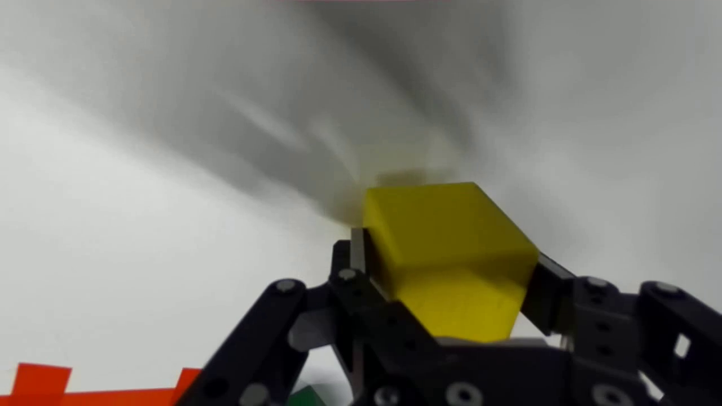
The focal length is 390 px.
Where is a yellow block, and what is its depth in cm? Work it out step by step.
Location: (459, 257)
Edges: (382, 267), (537, 258)
Size in the image = sqrt((537 - 382)^2 + (267 - 258)^2) = 155 px
Physical size ≈ 5.6 cm
Depth = focal length * physical size / size in the image = 390 * 5.6 / 155 = 14.1 cm
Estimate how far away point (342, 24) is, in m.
0.135
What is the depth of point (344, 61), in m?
0.142
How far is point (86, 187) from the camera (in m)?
0.131
